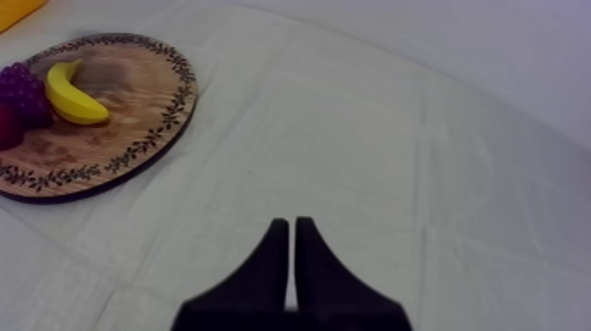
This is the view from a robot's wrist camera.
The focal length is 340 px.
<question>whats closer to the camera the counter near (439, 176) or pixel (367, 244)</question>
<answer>pixel (367, 244)</answer>
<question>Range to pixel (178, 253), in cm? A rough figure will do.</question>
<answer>27 cm</answer>
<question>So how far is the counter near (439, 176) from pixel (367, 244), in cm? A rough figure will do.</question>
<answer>15 cm</answer>
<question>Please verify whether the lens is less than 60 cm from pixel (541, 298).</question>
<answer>yep</answer>
